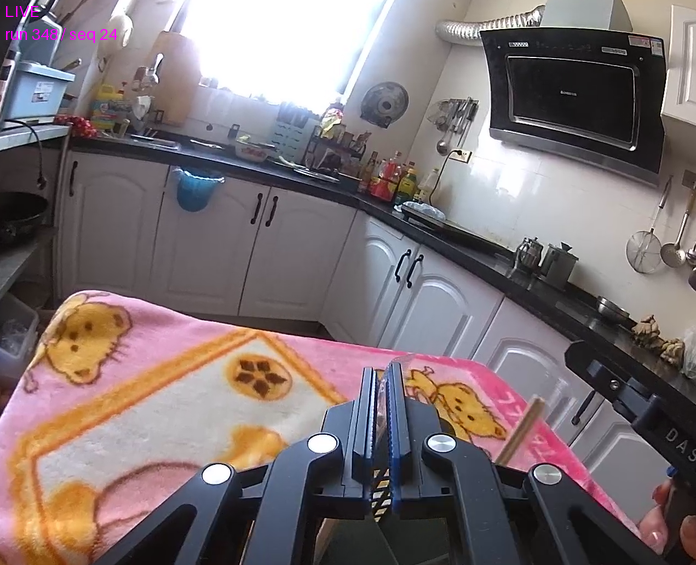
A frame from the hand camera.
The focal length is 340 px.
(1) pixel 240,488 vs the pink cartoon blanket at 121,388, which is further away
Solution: the pink cartoon blanket at 121,388
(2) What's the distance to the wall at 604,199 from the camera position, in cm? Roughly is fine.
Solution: 105 centimetres
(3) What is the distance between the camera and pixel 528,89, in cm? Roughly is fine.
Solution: 118 centimetres
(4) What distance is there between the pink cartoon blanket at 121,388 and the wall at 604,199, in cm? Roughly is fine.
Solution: 156 centimetres
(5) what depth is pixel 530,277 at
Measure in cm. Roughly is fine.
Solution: 104 centimetres
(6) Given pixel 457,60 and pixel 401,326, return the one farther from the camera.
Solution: pixel 457,60
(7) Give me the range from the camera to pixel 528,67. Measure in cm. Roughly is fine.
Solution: 110 centimetres
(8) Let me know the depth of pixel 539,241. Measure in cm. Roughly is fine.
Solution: 130 centimetres
